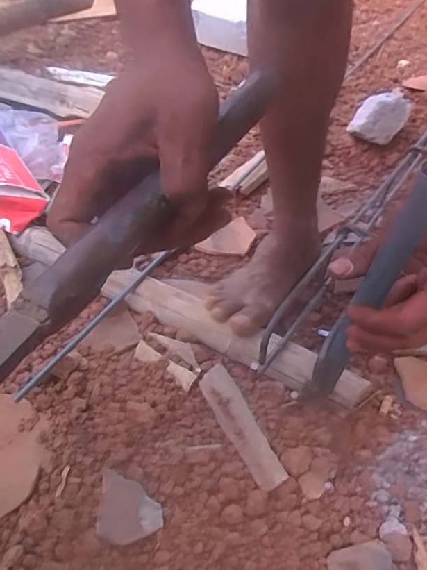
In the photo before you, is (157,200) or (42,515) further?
(42,515)

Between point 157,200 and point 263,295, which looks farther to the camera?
point 263,295

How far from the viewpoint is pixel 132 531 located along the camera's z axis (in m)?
0.433

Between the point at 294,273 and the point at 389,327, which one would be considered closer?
the point at 389,327

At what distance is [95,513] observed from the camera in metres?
0.438

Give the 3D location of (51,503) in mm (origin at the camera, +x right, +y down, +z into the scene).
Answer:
(-152, 204, 438)

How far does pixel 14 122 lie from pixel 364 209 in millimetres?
629

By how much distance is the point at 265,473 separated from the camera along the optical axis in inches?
18.77

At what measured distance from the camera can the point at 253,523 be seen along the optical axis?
0.445 meters

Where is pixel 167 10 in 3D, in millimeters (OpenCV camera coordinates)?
(-26, -155, 267)

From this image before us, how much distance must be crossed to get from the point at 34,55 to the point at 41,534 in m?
1.032

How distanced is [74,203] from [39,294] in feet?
0.178

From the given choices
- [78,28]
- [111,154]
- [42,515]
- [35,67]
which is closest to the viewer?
[111,154]

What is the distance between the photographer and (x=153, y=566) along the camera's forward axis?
1.375 feet

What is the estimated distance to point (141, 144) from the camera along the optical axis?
0.246 m

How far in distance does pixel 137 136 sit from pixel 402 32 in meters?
1.265

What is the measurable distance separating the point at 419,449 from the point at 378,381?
93 millimetres

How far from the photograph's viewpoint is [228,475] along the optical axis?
478mm

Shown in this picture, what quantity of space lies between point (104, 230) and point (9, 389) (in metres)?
0.349

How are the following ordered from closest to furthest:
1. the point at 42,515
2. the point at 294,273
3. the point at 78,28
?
the point at 42,515 < the point at 294,273 < the point at 78,28

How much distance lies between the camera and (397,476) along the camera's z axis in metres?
0.484

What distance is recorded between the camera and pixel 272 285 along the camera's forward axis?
595 millimetres

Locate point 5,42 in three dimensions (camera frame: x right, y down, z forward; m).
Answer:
(-0.475, -0.554, 1.078)
